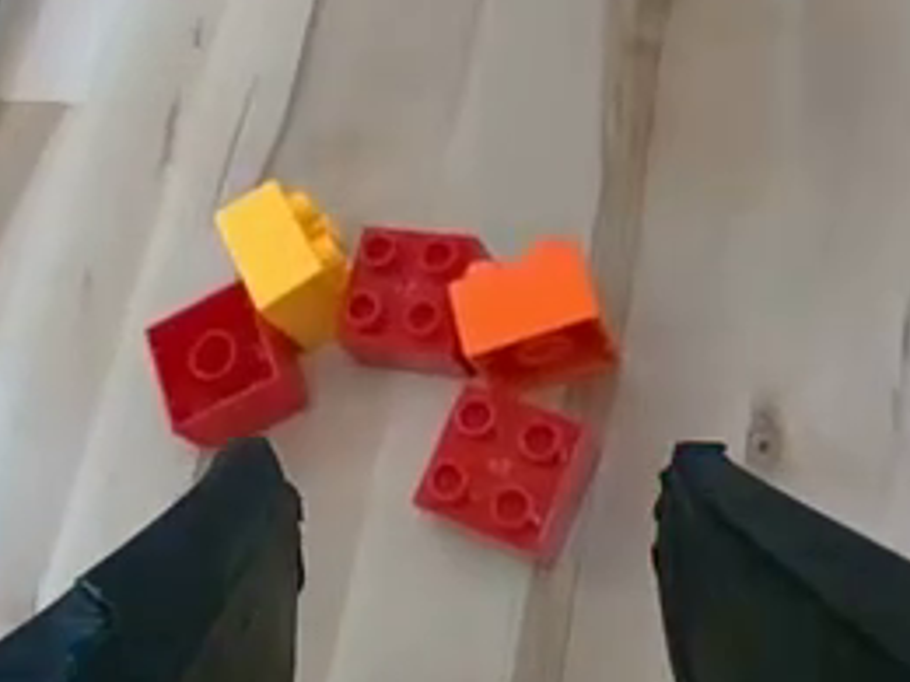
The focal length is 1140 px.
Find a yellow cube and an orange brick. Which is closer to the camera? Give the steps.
Yellow cube: pixel (278, 232), depth ≈ 28.8 cm
Orange brick: pixel (526, 306), depth ≈ 25.6 cm
Depths: 25.6 < 28.8
Closer: orange brick
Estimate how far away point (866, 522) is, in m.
0.245
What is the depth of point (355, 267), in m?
0.290
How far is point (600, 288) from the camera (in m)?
0.286
